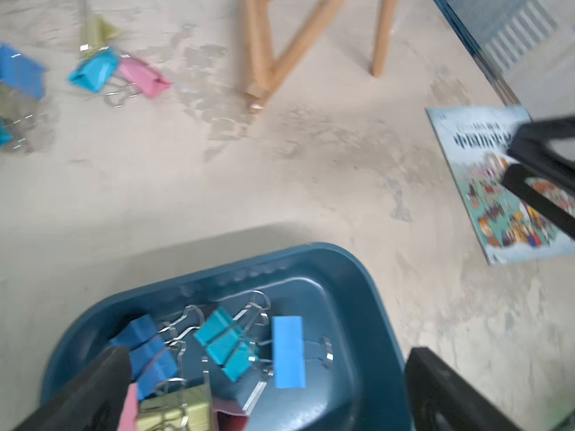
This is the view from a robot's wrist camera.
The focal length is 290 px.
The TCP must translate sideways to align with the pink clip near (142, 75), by 142 millimeters left.
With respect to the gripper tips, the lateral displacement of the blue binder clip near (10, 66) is 233 millimeters left.
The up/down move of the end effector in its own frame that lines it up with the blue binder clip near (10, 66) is 68 millimeters up.
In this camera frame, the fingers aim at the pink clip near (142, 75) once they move up.
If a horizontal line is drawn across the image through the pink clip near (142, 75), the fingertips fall below it.
